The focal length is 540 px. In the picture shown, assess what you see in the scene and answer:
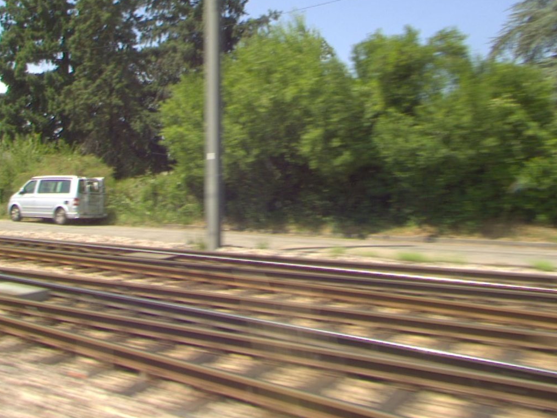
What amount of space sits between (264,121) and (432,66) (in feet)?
17.9

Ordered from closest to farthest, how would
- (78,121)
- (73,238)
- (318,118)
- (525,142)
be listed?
(73,238) < (525,142) < (318,118) < (78,121)

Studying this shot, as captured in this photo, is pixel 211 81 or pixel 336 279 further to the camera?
pixel 211 81

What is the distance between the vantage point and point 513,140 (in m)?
16.0

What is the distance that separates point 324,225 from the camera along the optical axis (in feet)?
60.6

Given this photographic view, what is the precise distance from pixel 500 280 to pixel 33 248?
10.3 m

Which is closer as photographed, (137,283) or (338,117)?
(137,283)

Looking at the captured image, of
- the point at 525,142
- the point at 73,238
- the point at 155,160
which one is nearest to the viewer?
the point at 73,238

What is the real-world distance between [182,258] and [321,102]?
792 cm

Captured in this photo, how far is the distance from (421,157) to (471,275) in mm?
7666

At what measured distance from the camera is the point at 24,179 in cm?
2550

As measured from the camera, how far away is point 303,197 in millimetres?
19555

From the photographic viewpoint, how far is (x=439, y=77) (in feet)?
62.4

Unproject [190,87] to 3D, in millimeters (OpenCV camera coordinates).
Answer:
(-3368, -4436, 20157)

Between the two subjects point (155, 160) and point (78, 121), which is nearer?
point (78, 121)

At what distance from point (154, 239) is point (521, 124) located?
10657 mm

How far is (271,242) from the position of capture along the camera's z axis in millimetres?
15142

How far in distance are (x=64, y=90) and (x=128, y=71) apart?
7.55 meters

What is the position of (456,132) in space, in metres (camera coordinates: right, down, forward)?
(5.03, -2.11, 15.99)

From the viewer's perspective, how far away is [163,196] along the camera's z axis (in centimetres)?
2242

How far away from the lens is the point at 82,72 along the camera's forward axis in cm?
2929

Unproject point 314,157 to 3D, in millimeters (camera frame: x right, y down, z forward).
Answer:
(1092, -1562, 17054)

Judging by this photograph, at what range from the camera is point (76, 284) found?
8128 millimetres
